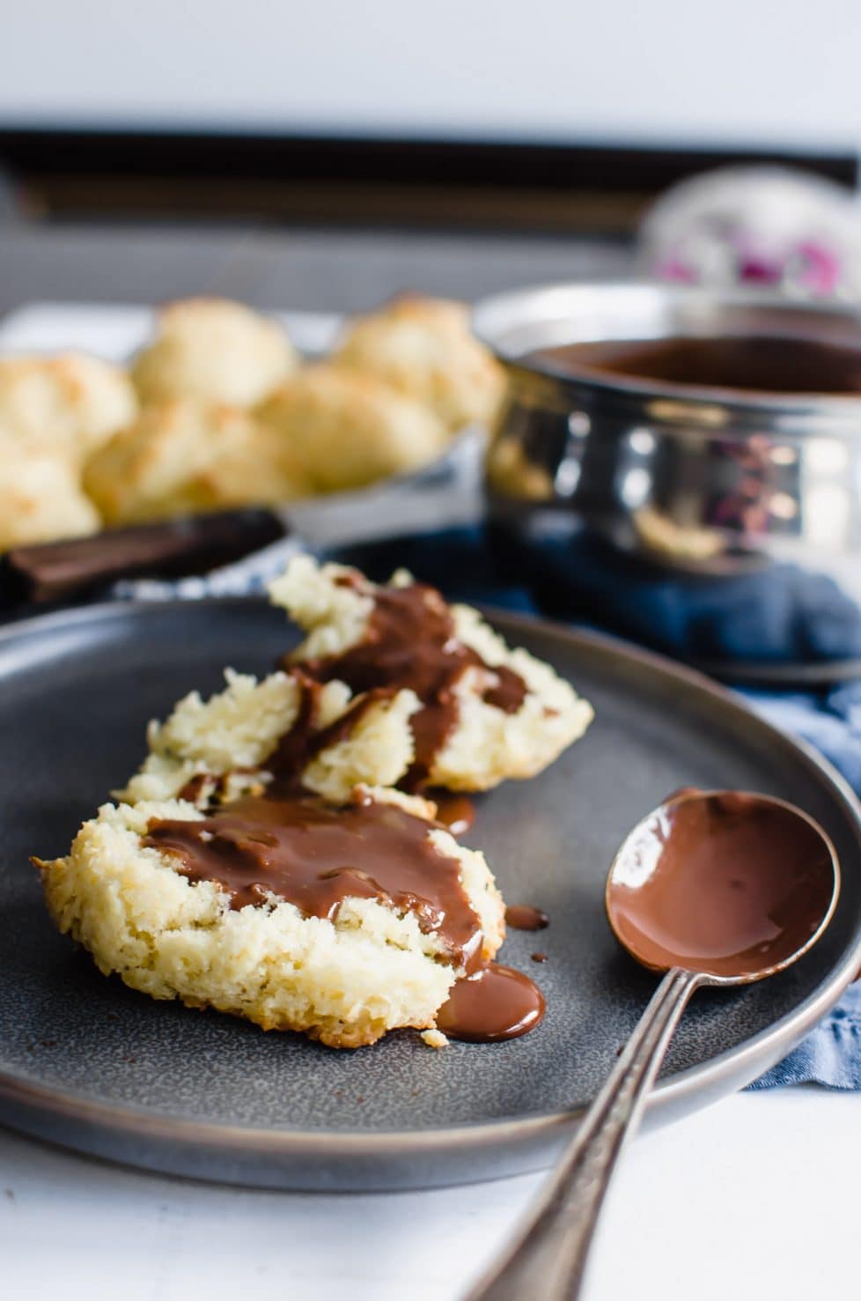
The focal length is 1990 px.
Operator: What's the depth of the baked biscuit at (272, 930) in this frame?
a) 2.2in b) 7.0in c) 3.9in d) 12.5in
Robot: d) 12.5in
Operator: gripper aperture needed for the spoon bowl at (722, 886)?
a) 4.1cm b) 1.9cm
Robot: a) 4.1cm
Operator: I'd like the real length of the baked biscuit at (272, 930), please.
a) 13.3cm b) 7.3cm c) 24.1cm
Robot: b) 7.3cm
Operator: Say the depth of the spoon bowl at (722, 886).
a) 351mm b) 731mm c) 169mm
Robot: a) 351mm
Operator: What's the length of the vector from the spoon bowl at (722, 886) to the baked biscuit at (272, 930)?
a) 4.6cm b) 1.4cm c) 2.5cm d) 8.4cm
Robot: d) 8.4cm
